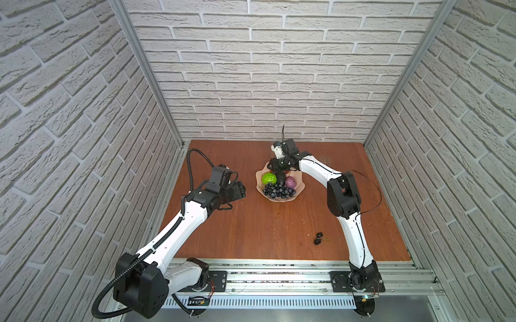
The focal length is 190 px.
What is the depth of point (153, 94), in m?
0.98
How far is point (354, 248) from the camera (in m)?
0.65
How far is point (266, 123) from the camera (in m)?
1.17
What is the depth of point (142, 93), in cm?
88.6
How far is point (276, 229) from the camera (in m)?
0.89
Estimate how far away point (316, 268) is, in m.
0.81
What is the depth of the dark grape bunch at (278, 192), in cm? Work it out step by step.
Actual size ≈ 16.2 cm
Opposite edges: (262, 189), (295, 194)
Size in the image = √((295 − 262)² + (194 − 189)²) = 33 px
Depth = focal length × actual size ÷ size in the image = 190 × 16.2 ÷ 33 = 93.3 cm
